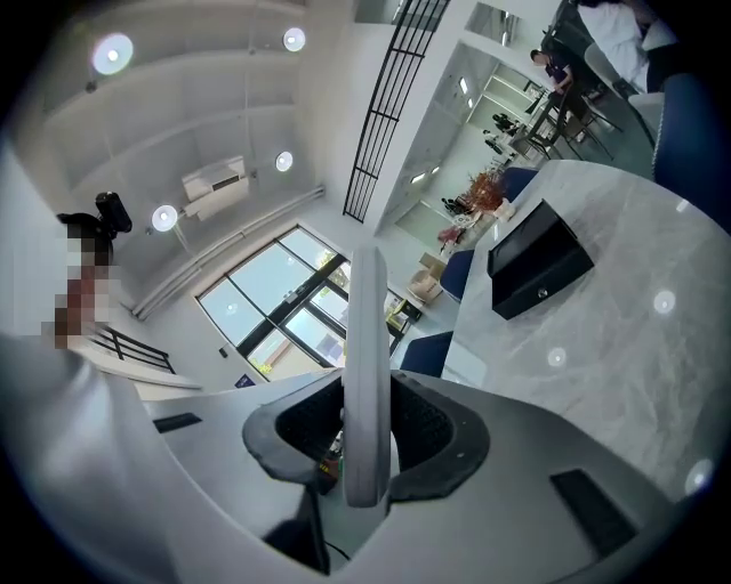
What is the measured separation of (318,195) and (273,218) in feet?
5.528

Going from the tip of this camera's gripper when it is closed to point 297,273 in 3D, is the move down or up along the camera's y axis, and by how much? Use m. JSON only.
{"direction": "up", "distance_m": 0.389}

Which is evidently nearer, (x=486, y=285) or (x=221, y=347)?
(x=486, y=285)

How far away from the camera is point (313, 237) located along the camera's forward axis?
15.796 feet

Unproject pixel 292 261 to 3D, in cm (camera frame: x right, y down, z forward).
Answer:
(-192.2, -65.0, 429.7)

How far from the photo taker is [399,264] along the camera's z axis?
182.72 inches

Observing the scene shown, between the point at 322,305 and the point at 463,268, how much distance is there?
3498 mm

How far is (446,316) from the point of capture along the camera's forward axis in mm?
3573

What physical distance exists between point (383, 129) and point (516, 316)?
4.340 metres

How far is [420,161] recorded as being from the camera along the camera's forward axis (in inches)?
148.04

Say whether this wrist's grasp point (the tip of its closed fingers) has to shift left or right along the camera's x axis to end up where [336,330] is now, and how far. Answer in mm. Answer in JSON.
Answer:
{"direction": "left", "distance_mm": 660}

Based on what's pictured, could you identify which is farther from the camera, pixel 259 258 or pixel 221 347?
pixel 259 258

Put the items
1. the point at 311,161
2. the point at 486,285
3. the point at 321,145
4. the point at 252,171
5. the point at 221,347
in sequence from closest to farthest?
the point at 486,285 → the point at 221,347 → the point at 252,171 → the point at 321,145 → the point at 311,161

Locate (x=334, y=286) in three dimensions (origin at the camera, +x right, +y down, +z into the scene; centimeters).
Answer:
(-80.1, 0.9, 424.0)

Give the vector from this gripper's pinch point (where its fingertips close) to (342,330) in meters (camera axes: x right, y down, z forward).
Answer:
(-0.535, 0.930, 3.669)

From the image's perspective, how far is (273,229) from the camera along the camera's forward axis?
169.96 inches

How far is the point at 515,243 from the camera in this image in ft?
1.247

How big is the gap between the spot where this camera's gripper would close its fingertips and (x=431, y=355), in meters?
0.580

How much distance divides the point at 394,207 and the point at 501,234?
15.532 feet

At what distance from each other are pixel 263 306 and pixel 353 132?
4.548 metres

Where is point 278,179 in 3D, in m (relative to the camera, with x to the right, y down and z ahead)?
(-2.501, -3.040, 4.125)

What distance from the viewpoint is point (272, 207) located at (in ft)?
14.231

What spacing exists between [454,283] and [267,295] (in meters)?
3.974

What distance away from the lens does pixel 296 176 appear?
4537mm

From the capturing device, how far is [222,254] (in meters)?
3.556

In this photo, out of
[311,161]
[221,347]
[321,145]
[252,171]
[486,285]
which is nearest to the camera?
[486,285]

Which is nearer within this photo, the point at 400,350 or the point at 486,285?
the point at 486,285
